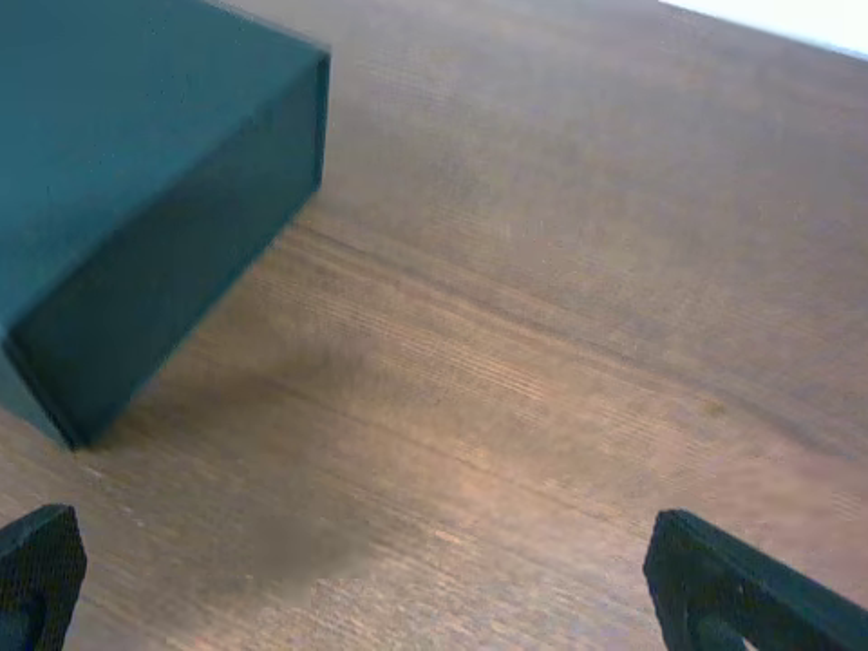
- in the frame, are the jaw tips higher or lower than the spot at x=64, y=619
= Higher
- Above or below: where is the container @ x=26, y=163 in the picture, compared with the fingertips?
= Above
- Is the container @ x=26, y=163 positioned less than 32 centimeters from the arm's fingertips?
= Yes
